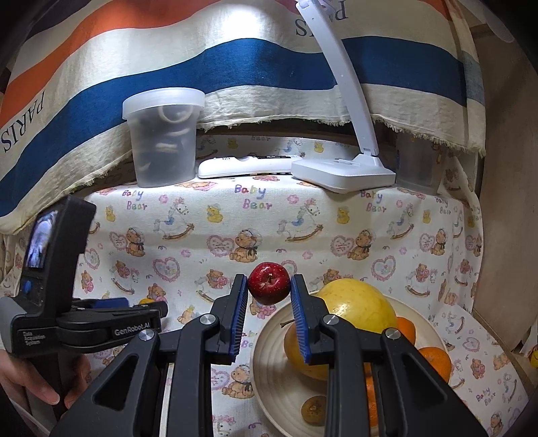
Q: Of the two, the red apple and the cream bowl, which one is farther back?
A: cream bowl
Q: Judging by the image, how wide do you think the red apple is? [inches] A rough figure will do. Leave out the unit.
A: 1
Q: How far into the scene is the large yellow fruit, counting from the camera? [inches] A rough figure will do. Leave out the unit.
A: 5
